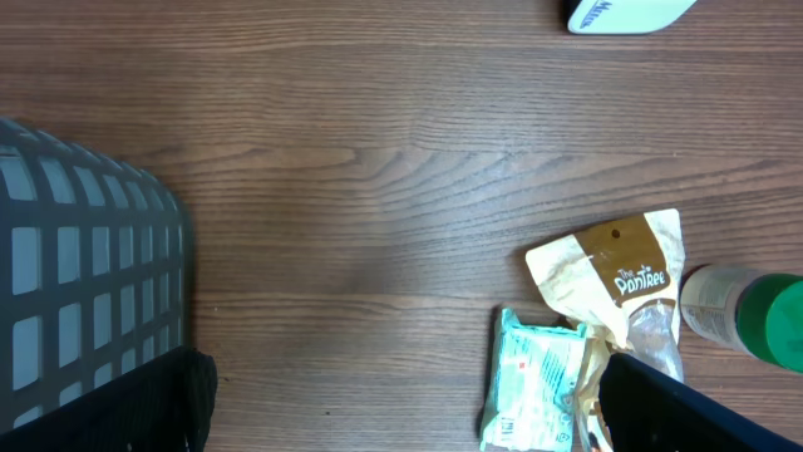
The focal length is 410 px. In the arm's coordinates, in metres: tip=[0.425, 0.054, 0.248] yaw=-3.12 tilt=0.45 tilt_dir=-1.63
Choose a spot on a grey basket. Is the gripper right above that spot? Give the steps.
Grey basket: pixel (95, 231)
Where the gripper would land: (390, 265)
Offset right in the image ≈ -0.146 m
Offset up in the image ≈ 0.028 m
Image right, in the arm's axes = (cos(yaw), sin(yaw)) = (cos(-3.12), sin(-3.12)) = (-1.000, -0.022)
Image up, in the arm's axes = (-sin(yaw), cos(yaw)) = (0.022, -1.000)
Move = offset right * image right + offset up * image up = -0.146 * (-1.000, -0.022) + 0.028 * (0.022, -1.000) = (0.147, -0.025) m
Goal = tip + move = (0.425, 0.054) + (0.147, -0.025) = (0.572, 0.029) m
Length of the move = sqrt(0.147^2 + (-0.025)^2) = 0.149 m
Lined up (within 0.02 m)? 0.149 >= 0.02, so no
